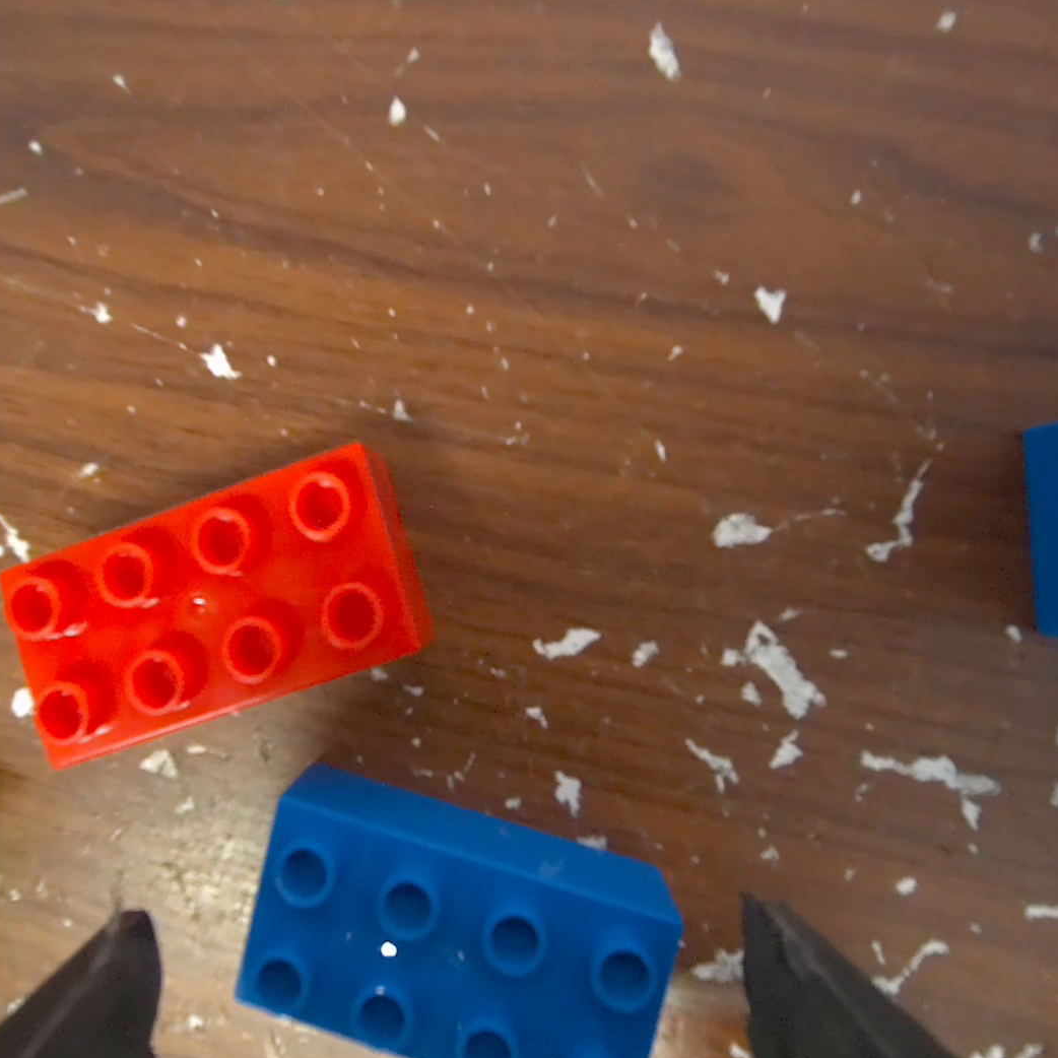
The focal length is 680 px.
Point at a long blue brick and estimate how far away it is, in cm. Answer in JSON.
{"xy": [460, 962], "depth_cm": 9.8}
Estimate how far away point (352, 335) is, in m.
0.12
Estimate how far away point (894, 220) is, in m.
0.11
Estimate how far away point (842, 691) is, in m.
0.11
